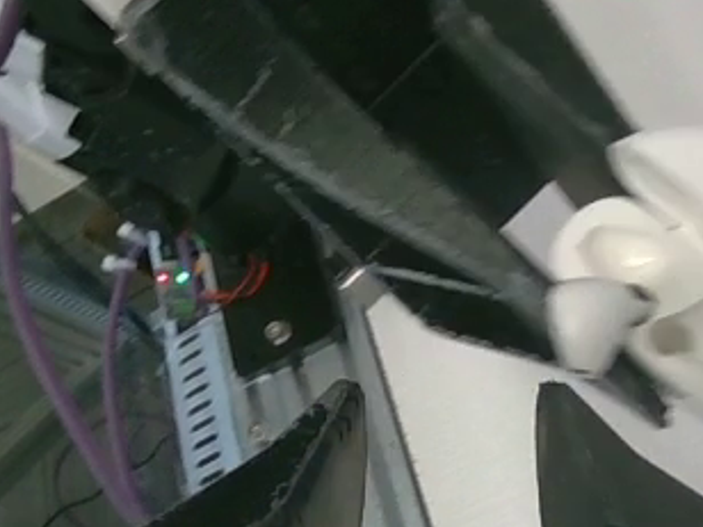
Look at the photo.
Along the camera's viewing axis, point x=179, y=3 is seventeen centimetres out.
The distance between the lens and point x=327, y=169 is seventeen centimetres.
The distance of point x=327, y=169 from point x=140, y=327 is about forty-four centimetres.
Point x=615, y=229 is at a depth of fifteen centimetres.
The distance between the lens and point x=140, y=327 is fifty-eight centimetres.
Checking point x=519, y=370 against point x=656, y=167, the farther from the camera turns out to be point x=519, y=370.
